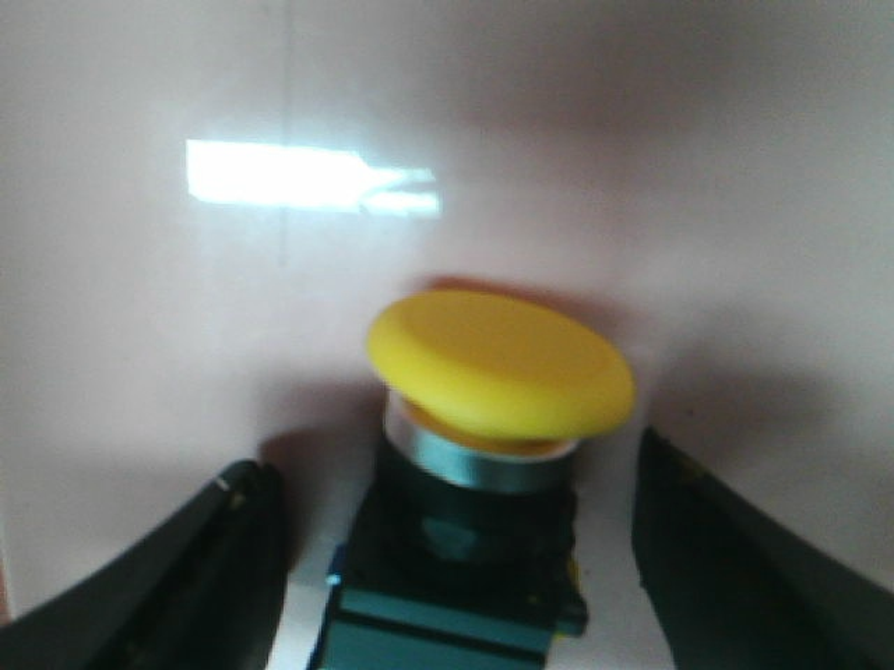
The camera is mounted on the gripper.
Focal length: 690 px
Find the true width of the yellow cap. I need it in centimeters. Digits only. 3.7
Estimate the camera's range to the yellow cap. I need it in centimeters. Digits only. 8.6
